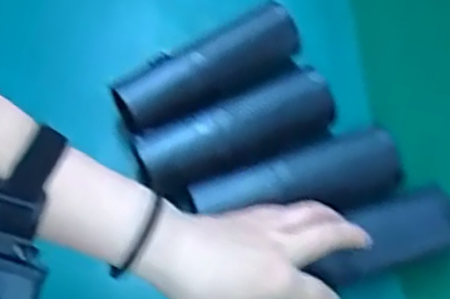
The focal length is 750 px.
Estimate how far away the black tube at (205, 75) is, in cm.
62.9
